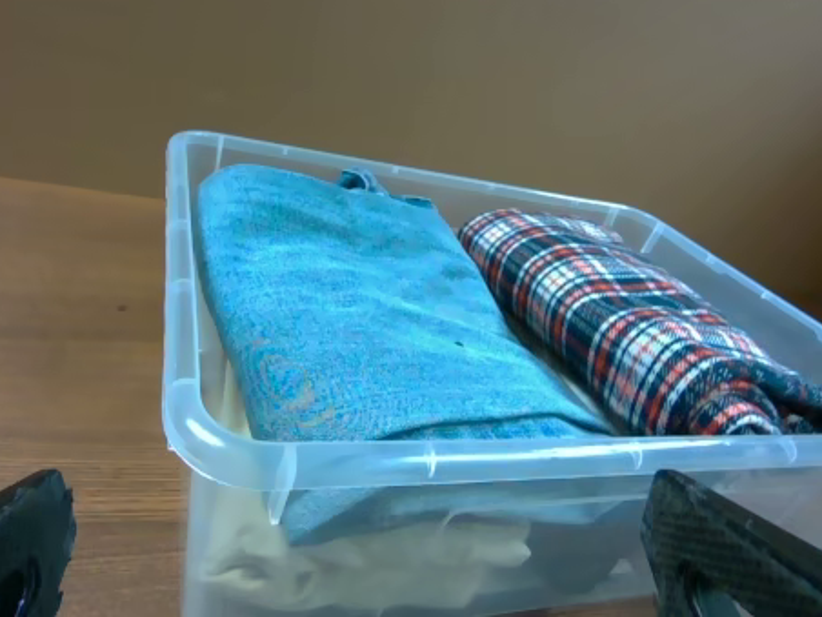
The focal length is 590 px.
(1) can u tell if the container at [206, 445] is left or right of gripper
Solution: Left.
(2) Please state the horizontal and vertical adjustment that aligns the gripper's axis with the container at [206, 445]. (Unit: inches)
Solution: Left by 1.6 inches / down by 1.2 inches.
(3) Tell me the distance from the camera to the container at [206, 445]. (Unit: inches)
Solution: Around 6.0 inches.
